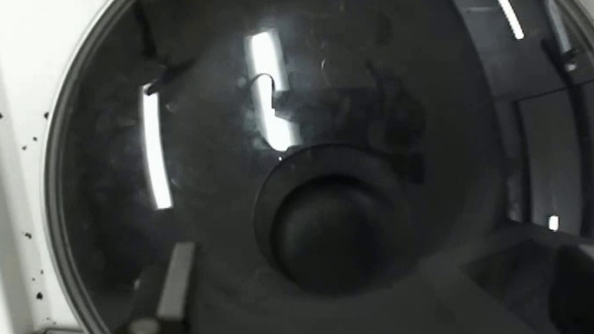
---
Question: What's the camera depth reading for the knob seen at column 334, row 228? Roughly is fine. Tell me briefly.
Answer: Looks like 22 centimetres.

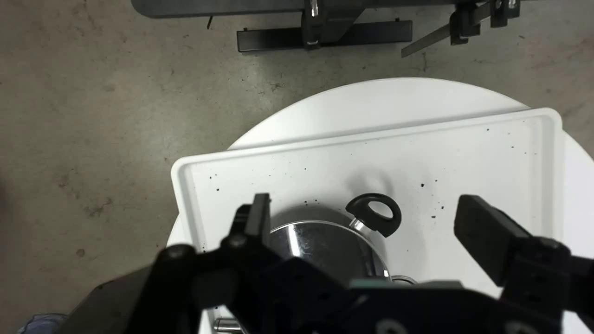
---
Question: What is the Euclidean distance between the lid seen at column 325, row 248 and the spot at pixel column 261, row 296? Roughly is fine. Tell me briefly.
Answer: approx 52 centimetres

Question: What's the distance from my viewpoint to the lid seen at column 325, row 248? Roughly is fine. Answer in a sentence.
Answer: The depth is 60 centimetres.

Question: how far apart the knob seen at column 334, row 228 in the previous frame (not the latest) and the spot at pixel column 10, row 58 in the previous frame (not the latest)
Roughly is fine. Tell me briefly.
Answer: approx 28 centimetres

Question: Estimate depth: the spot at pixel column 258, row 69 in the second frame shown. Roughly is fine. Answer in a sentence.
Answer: I'd say 137 centimetres.

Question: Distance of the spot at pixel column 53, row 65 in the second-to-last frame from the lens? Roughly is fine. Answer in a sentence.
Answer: The spot at pixel column 53, row 65 in the second-to-last frame sits about 40 centimetres away.

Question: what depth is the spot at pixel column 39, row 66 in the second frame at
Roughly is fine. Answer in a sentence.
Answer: I'd estimate 138 centimetres.

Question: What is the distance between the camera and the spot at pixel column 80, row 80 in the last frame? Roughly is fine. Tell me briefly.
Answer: Approximately 139 centimetres.

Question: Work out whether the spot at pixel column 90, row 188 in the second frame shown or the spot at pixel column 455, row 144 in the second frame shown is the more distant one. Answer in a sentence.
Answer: It's the spot at pixel column 90, row 188 in the second frame shown.

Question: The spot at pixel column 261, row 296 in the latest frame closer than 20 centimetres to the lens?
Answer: yes

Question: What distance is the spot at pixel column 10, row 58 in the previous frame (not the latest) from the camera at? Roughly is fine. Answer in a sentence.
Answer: Its depth is about 40 centimetres.

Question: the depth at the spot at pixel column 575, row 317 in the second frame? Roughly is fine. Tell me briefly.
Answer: Depth: 63 centimetres.

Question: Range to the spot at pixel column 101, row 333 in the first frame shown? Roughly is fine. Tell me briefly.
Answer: Close to 28 centimetres.

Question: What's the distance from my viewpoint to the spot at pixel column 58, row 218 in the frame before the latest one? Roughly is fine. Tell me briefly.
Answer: Somewhere near 28 centimetres.

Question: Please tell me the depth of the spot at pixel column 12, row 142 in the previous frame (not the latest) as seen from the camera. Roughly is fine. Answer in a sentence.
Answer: That's 41 centimetres.

